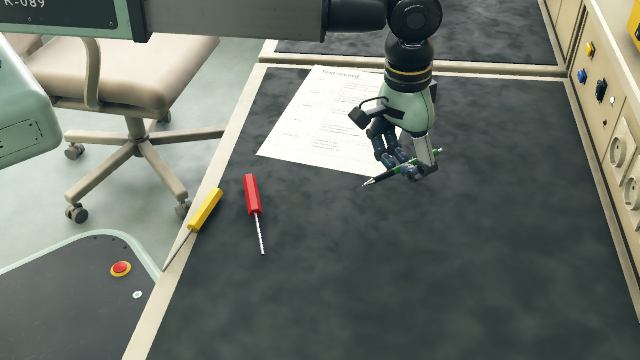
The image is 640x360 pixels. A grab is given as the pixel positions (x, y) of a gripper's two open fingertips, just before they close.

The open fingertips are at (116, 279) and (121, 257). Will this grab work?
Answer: Yes

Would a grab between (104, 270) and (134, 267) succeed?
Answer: Yes

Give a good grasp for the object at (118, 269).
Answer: [[116, 280], [124, 256]]

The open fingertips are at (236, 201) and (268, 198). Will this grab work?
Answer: Yes

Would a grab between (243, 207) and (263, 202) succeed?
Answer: Yes

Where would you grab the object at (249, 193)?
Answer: [[234, 209], [273, 203]]

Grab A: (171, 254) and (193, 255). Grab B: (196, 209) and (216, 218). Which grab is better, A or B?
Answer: B

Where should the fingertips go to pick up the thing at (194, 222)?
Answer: [[180, 226], [206, 234]]

